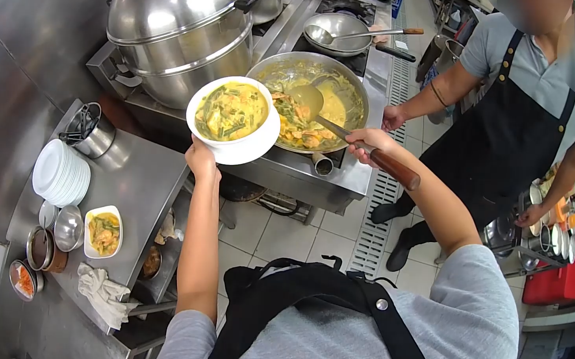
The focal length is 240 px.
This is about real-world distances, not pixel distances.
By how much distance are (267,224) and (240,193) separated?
28.7 cm

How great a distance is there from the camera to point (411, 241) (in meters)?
1.356

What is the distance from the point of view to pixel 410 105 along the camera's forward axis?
0.771 m

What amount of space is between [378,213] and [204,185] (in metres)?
1.302

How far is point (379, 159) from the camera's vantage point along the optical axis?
0.399 meters

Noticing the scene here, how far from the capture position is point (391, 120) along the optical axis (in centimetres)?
86.6

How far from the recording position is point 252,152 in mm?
484

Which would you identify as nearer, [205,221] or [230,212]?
[205,221]

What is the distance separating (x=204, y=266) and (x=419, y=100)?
0.813 meters

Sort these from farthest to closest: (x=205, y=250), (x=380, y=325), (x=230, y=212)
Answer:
(x=230, y=212)
(x=205, y=250)
(x=380, y=325)

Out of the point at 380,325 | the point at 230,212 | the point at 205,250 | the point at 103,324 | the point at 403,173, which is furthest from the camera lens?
the point at 230,212

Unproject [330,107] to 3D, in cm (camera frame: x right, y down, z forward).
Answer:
(13.6, -22.2, 73.1)

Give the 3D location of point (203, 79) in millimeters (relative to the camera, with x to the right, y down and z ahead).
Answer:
(-233, -282, 612)

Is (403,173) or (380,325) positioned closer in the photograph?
(380,325)

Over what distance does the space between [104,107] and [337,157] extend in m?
0.912

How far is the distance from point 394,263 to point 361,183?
94.7 cm

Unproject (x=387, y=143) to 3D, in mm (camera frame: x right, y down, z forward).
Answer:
(184, -63, 412)

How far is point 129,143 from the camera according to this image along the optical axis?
676mm

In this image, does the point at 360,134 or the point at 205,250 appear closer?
the point at 205,250

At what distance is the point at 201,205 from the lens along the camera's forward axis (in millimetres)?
418

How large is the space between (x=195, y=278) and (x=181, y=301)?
0.163ft

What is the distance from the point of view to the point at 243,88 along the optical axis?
485 millimetres

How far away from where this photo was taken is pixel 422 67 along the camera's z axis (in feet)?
5.887
